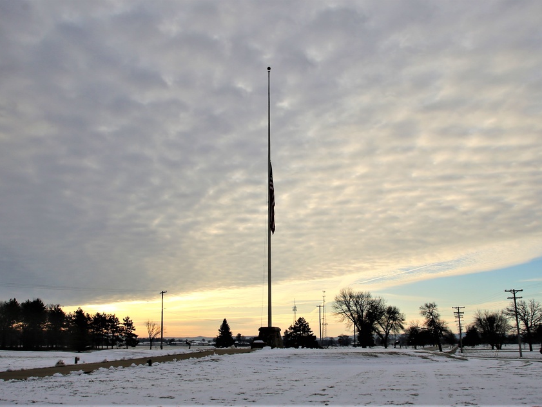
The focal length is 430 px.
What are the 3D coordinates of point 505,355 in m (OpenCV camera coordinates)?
(38.24, 24.84, 68.55)

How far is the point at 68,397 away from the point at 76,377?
5516mm

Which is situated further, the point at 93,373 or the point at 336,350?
the point at 336,350

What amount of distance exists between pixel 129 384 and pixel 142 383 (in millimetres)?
429

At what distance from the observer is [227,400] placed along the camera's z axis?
37.0 feet

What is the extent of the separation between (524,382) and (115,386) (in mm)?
13638

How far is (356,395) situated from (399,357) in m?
19.7

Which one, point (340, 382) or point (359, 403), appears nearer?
point (359, 403)

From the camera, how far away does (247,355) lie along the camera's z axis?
2731 cm

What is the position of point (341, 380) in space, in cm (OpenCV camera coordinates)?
(260, 655, 1577)

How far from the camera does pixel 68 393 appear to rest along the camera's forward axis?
12.3 m

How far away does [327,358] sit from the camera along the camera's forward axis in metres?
27.3

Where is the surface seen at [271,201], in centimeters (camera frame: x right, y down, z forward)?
(8, -13, 3637)

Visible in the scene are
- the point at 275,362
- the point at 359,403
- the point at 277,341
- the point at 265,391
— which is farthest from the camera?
the point at 277,341

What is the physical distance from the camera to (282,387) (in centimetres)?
1388

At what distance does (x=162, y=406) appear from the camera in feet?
33.7

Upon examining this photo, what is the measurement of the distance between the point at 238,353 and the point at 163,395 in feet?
66.0

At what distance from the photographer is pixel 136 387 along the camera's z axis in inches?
542

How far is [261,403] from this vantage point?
35.6 ft

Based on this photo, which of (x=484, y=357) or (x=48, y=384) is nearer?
(x=48, y=384)

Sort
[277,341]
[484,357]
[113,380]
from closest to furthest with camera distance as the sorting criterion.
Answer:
[113,380], [277,341], [484,357]

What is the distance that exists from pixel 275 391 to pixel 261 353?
653 inches

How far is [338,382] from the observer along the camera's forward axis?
15.1 metres
